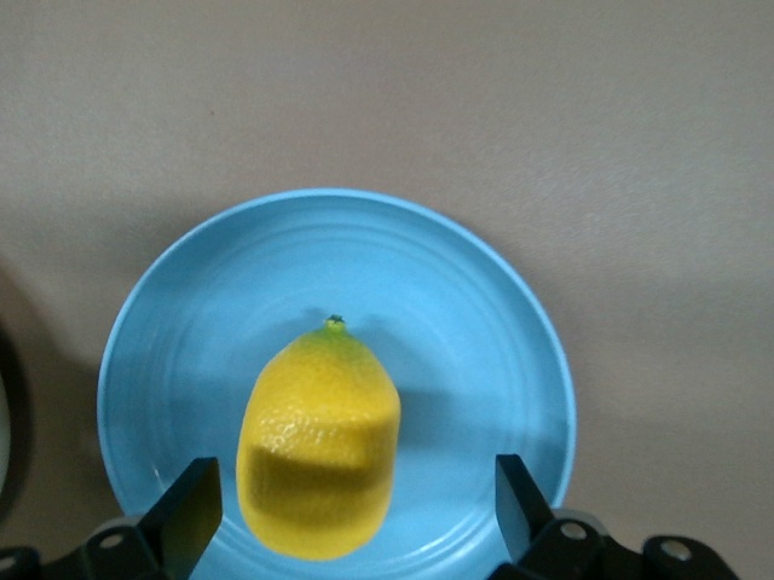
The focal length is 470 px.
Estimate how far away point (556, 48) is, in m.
0.190
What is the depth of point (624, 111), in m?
0.192
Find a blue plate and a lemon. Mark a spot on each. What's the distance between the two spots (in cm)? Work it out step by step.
Blue plate: pixel (484, 326), depth: about 19.5 cm
Lemon: pixel (319, 441), depth: about 15.4 cm
Offset across the image: about 7.1 cm
Depth offset = 19.5 - 15.4 = 4.1 cm
Straight-line distance = sqrt(offset across the image^2 + depth offset^2) = sqrt(7.1^2 + 4.1^2) = 8.2 cm
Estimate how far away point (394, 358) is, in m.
0.203
